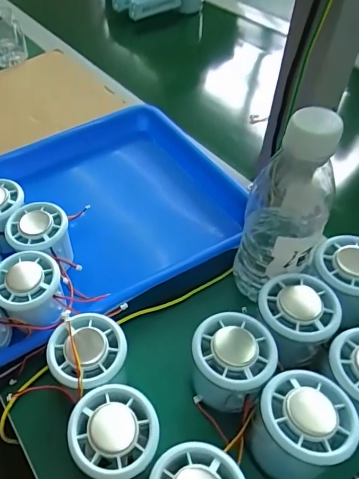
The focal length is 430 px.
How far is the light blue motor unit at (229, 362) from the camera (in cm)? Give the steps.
Opposite edges: (234, 312), (234, 412)
Real size ≈ 7.5 cm
Apparent size = 412 - 312 = 100 px
Distance from the camera = focal length · real size / apparent size = 430 · 7.5 / 100 = 32.2 cm
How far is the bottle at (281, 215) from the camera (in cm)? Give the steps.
Opposite edges: (303, 108), (255, 301)
Real size ≈ 15.5 cm
Apparent size = √((303 - 255)² + (301 - 108)²) = 199 px
Distance from the camera = focal length · real size / apparent size = 430 · 15.5 / 199 = 33.5 cm
